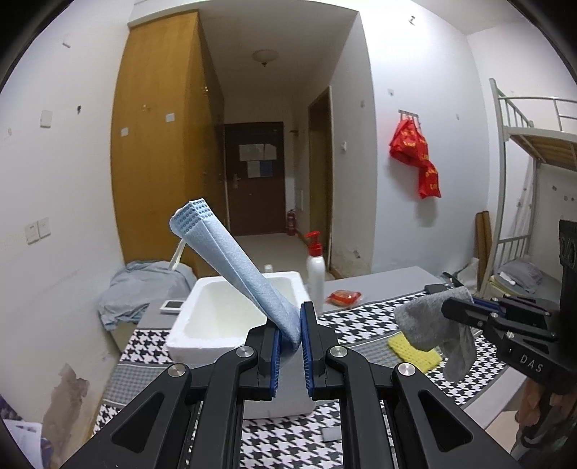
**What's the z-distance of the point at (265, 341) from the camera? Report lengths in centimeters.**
Depth: 8.6 centimeters.

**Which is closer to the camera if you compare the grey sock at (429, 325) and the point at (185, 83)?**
The grey sock at (429, 325), I think.

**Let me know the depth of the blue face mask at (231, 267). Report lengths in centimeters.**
Estimated at 9.2 centimeters.

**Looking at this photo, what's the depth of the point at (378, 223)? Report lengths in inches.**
I'd say 58.3 inches.

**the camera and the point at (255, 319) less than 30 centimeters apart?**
No.

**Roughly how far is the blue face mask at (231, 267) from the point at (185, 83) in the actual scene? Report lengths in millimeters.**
Around 1589 millimeters, point to point.

